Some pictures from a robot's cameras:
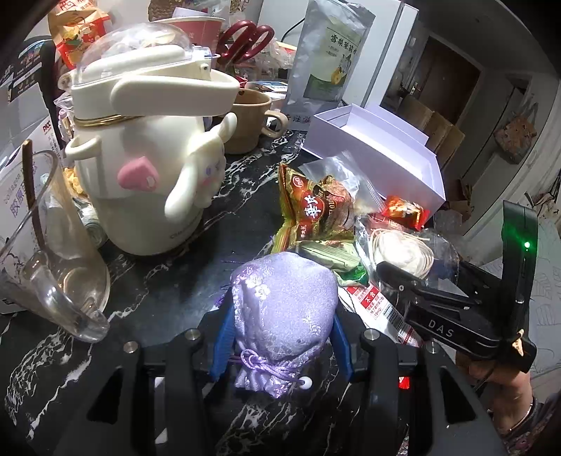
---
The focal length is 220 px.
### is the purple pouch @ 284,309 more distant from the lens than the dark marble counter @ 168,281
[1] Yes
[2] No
[2]

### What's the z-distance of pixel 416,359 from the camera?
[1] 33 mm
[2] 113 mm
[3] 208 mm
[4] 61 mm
[4]

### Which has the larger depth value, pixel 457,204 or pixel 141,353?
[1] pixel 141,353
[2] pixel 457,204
[2]

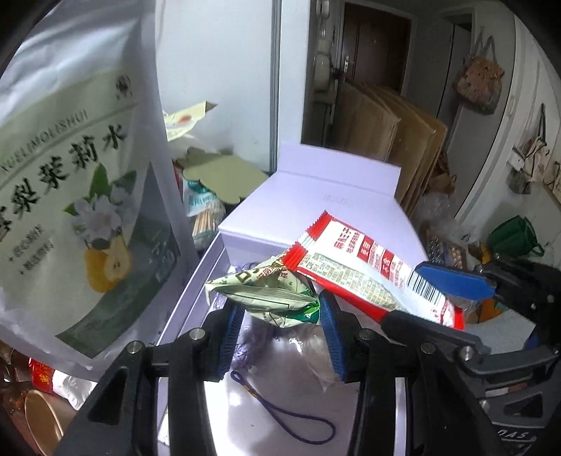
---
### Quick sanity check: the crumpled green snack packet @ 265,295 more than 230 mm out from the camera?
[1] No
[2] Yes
[1]

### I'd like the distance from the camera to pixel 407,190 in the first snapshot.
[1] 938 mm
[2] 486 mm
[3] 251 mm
[3]

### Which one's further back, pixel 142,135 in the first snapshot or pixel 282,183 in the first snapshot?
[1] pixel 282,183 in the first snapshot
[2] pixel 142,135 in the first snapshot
[1]

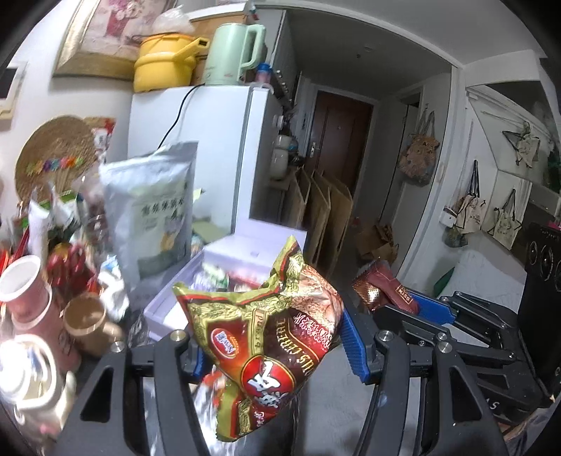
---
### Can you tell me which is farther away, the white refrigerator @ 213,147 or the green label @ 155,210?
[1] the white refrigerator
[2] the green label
[1]

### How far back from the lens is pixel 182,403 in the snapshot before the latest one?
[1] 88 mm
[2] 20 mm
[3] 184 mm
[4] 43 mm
[4]

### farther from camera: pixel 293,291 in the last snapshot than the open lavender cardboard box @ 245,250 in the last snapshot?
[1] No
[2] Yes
[1]

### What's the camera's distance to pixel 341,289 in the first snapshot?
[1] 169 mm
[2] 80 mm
[1]

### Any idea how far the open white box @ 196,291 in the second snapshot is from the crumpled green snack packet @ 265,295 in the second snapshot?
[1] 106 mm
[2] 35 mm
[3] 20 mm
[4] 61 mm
[1]

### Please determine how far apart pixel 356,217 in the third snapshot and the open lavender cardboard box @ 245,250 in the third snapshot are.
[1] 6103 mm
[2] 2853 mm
[2]

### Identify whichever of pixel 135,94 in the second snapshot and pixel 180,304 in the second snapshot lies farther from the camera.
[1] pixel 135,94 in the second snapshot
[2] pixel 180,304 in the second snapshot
[2]

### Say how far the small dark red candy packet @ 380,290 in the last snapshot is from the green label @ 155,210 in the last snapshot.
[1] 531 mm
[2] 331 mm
[2]

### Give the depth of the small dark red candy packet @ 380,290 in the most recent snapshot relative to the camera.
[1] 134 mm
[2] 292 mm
[1]

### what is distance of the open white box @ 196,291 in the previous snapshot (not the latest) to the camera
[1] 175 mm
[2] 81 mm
[1]

